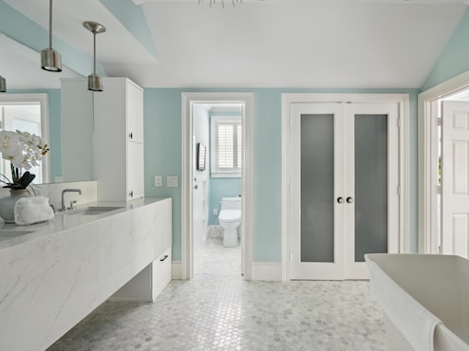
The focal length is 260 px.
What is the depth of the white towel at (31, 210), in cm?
143.2
